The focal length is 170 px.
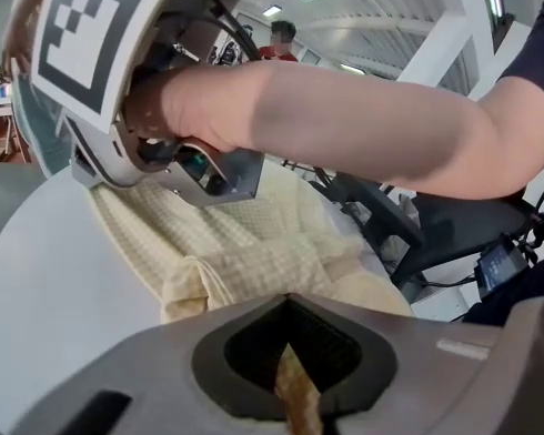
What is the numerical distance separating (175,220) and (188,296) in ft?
0.26

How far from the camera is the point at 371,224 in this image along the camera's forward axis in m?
0.33

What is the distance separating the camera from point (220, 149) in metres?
0.11

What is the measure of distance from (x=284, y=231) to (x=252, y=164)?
10.7 centimetres

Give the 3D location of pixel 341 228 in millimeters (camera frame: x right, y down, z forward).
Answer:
(125, 20, 288)

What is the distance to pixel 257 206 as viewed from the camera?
211mm

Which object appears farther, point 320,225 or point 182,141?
point 320,225

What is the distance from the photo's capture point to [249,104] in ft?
0.28

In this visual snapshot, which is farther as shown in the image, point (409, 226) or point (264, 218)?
point (409, 226)

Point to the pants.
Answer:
(257, 245)

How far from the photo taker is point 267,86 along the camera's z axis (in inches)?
3.01

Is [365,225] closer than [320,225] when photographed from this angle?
No

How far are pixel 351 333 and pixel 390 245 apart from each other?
2.043 feet

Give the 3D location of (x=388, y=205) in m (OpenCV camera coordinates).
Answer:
(0.223, -0.021, 0.281)

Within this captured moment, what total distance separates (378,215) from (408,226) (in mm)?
78

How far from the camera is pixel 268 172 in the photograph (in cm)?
28.8

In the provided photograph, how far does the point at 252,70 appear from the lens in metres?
0.07

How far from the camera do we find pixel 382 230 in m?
0.31
